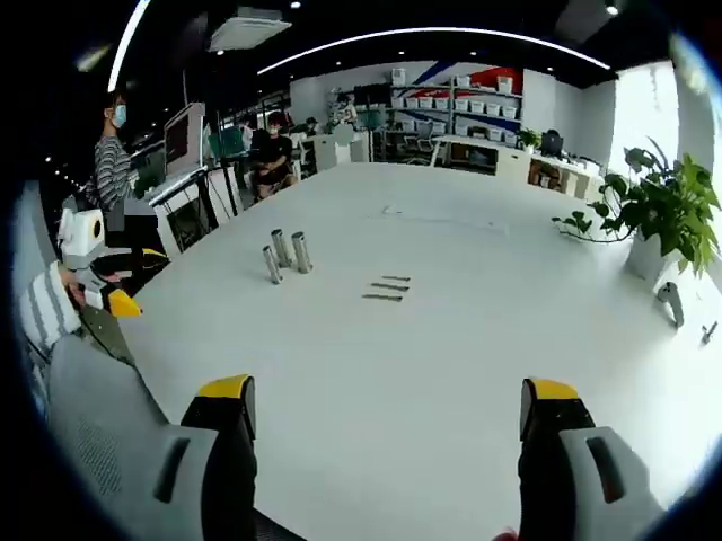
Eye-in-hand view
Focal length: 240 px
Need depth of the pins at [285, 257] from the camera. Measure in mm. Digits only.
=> 411
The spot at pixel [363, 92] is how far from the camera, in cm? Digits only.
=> 269.2
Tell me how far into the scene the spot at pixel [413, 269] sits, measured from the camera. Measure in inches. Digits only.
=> 14.7
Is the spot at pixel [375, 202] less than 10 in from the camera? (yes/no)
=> No.
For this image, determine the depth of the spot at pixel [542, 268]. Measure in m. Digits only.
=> 0.341
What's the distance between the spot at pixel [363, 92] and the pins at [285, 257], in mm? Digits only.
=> 3451
